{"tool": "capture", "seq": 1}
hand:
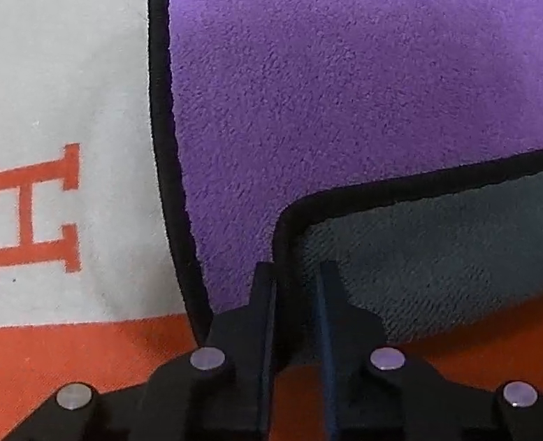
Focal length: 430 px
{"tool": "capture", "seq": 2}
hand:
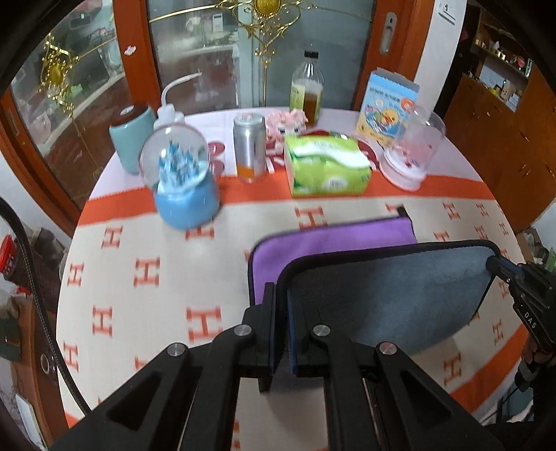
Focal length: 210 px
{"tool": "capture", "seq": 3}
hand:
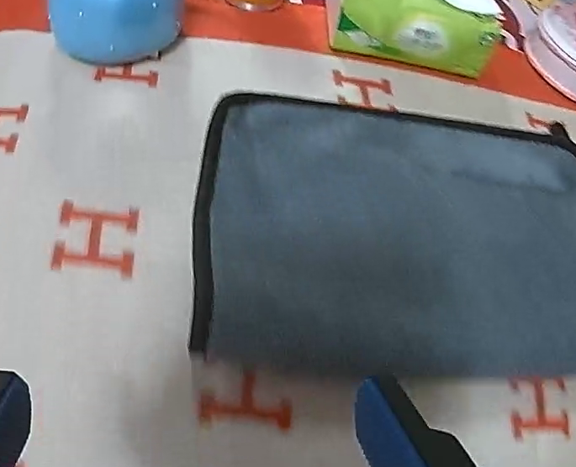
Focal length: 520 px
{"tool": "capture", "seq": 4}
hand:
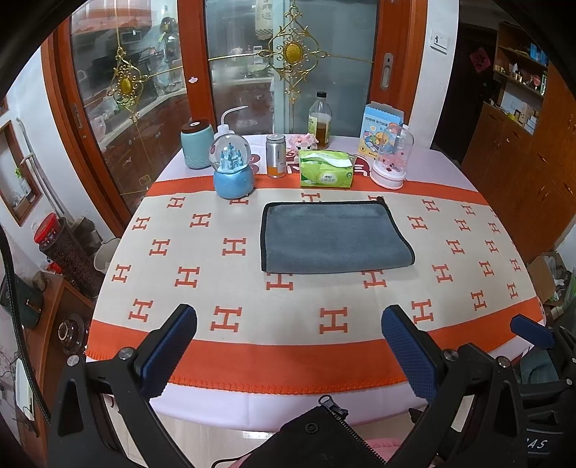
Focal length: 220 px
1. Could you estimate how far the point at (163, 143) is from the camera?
about 34.2 inches
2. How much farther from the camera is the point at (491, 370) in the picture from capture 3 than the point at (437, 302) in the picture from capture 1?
5.5 inches
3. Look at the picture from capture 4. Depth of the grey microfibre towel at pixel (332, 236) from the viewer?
about 17.6 inches
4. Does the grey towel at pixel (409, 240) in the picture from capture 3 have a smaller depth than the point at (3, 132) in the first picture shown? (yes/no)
no
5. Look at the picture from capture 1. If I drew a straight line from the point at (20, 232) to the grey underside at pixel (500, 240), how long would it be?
about 6.6 inches
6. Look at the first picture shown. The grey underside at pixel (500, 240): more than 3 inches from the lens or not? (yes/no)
yes
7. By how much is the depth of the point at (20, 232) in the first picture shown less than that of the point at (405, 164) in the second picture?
8.9 inches
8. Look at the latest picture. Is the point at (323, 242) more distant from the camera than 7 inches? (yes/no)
yes
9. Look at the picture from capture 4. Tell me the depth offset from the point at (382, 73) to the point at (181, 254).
about -6.9 inches
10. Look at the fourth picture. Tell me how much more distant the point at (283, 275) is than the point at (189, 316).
about 11.8 inches
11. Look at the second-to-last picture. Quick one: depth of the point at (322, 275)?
about 10.6 inches
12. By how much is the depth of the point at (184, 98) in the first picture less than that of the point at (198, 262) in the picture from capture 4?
10.9 inches
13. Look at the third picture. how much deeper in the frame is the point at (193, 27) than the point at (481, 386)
about 4.6 inches
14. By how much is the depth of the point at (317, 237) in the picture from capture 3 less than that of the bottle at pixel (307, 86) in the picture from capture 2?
4.1 inches
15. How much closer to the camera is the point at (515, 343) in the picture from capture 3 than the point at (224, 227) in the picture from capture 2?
2.1 inches
